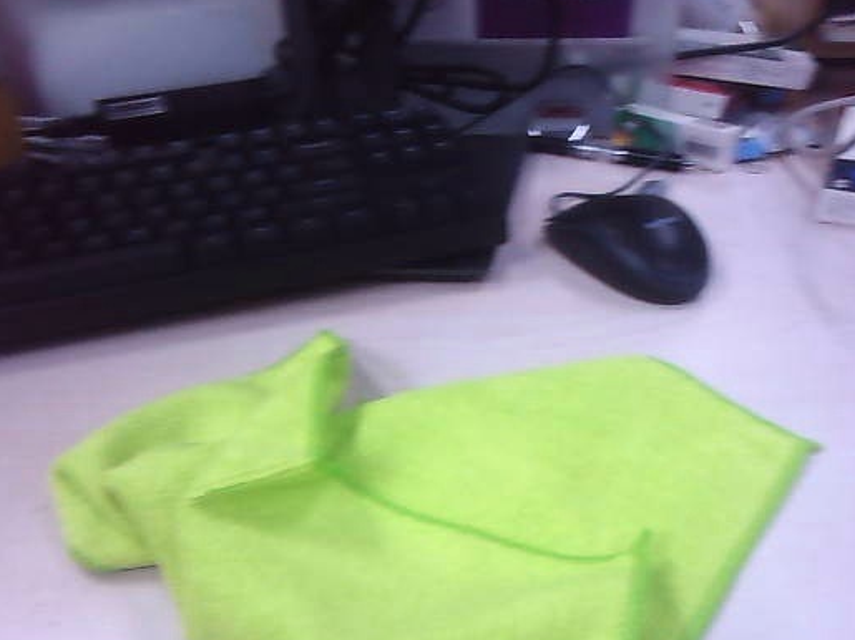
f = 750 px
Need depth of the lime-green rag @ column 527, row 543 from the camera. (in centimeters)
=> That's 25.8cm.
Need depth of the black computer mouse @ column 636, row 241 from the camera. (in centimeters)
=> That's 39.0cm.
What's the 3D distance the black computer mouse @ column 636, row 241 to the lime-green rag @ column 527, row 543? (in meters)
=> It's about 0.196m.
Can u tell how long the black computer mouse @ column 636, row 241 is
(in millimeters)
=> close to 87mm
